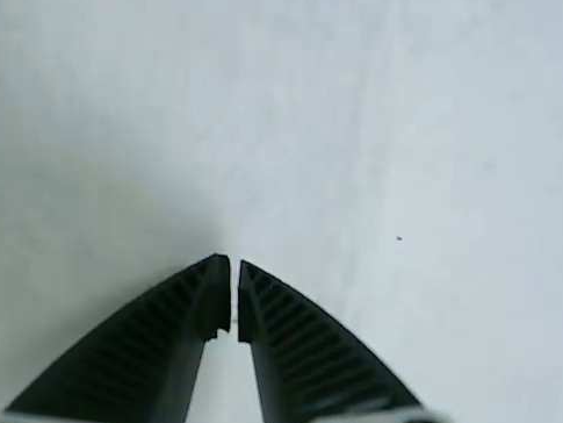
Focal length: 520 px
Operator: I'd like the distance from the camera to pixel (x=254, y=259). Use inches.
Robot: 5.2 inches.
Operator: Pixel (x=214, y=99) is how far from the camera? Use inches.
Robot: 4.9 inches.
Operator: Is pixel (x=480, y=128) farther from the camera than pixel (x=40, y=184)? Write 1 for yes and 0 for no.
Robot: 1
